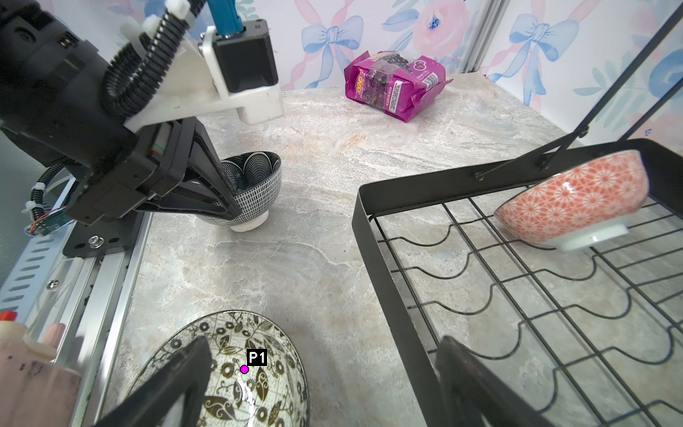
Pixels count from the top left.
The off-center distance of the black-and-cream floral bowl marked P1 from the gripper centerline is 2.8 inches to the left.
